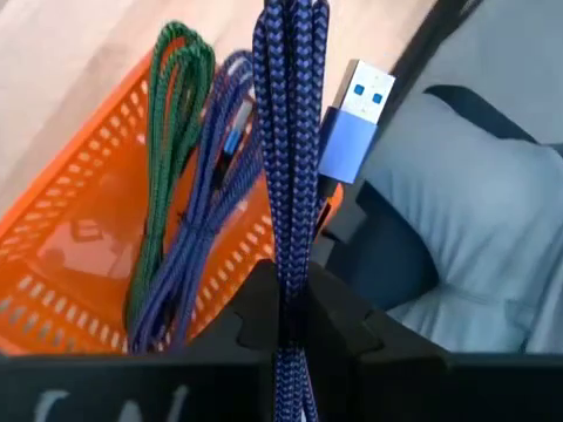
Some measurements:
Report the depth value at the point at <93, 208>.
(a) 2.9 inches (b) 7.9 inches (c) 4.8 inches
(b)
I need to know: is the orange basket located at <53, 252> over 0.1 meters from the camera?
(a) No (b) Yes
(b)
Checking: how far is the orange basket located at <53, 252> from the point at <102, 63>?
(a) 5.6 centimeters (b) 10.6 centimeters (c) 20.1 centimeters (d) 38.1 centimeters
(b)
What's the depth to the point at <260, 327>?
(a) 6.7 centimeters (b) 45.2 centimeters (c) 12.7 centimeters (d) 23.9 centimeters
(a)
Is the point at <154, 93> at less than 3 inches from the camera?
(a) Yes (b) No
(b)
